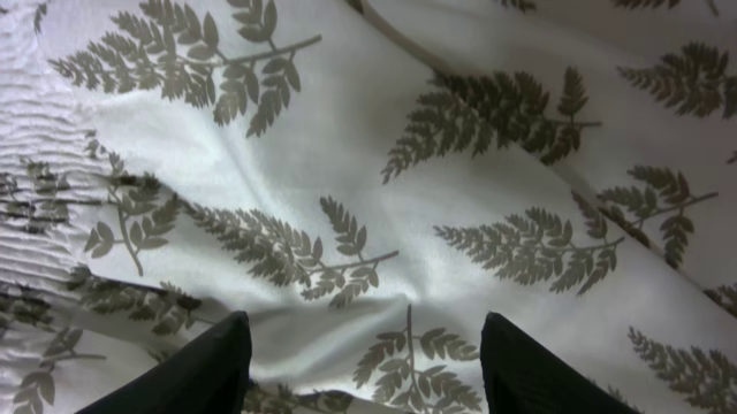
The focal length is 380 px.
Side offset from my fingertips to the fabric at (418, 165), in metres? 0.023 right
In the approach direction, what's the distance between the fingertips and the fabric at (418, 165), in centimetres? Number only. 8.3
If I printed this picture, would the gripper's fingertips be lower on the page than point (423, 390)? no
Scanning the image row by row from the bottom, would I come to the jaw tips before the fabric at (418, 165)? yes
